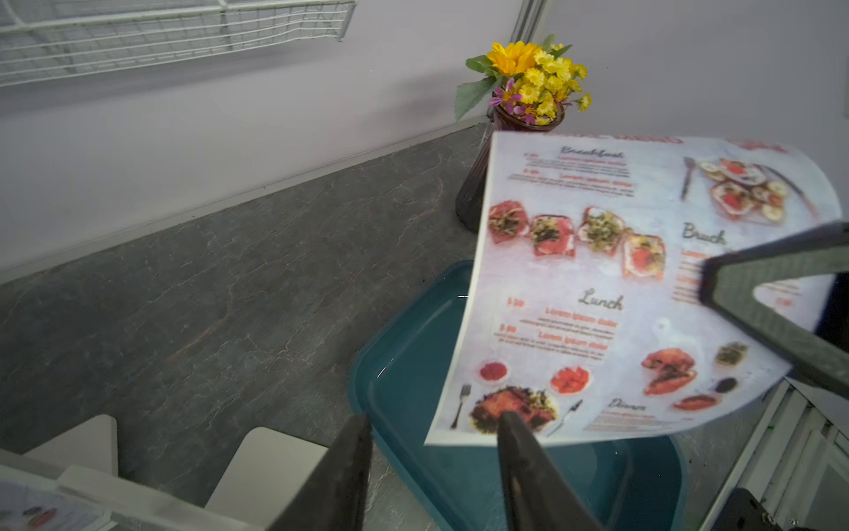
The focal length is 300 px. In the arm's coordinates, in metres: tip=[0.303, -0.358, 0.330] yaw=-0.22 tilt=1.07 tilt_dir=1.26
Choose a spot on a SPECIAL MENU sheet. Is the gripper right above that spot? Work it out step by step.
SPECIAL MENU sheet: at (594, 347)
Spot straight below the gripper: (386, 462)
Error right in the picture ≈ 0.071 m
Error up in the picture ≈ 0.030 m
Picture right, in the arm's axes = (cos(yaw), sin(yaw)) = (cos(-0.22), sin(-0.22)) = (0.976, -0.218)
Picture up, in the arm's axes = (-sin(yaw), cos(yaw)) = (0.218, 0.976)
Move = error right * picture right + error up * picture up = 0.071 * (0.976, -0.218) + 0.030 * (0.218, 0.976) = (0.076, 0.014) m
Goal = tip + move = (0.303, -0.358) + (0.076, 0.014) = (0.379, -0.344) m
Length of the move = sqrt(0.076^2 + 0.014^2) = 0.077 m
Lined up (within 0.02 m)? 0.077 >= 0.02, so no
